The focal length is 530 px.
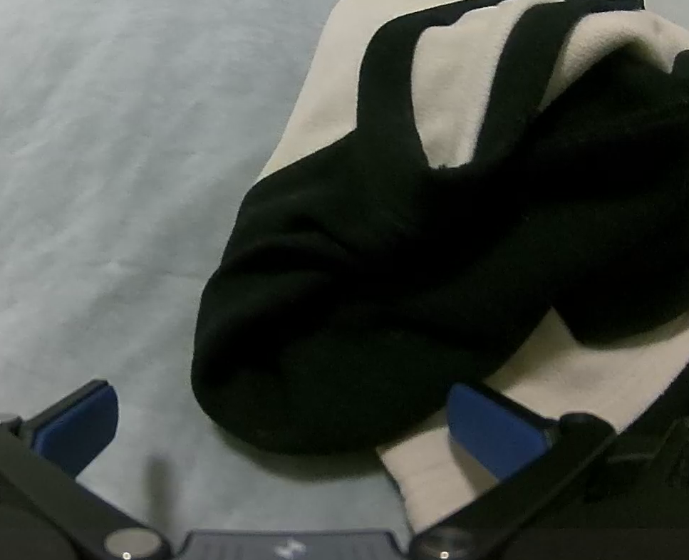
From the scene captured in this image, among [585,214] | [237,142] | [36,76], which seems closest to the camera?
[585,214]

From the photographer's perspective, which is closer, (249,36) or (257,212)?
(257,212)

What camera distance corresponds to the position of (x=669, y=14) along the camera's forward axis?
0.322 metres

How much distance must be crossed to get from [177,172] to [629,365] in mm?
212

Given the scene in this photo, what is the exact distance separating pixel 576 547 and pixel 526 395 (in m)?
0.121

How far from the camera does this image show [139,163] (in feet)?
0.797

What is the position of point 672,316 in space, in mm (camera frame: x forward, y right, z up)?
(180, 128, -15)

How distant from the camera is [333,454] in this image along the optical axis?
17.6 centimetres

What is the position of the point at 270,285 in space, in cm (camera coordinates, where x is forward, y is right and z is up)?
(16.8, -2.3, -0.2)

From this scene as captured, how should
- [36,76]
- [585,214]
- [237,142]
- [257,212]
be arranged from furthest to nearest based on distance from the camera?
[36,76]
[237,142]
[257,212]
[585,214]

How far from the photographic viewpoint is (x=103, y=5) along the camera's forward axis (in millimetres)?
326

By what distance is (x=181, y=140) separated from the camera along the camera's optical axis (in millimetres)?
250

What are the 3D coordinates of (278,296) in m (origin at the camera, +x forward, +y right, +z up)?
(0.166, -0.020, -0.005)

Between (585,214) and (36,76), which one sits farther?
(36,76)

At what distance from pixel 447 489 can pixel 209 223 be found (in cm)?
14.5

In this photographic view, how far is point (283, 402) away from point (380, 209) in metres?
0.069

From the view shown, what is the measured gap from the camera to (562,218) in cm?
15.5

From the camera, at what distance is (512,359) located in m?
0.178

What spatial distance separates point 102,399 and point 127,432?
5.2 centimetres

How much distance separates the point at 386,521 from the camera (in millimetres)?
165

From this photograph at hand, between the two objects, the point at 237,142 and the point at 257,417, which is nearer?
the point at 257,417

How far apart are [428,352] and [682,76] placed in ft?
0.399

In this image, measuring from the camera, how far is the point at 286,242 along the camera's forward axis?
16.7cm
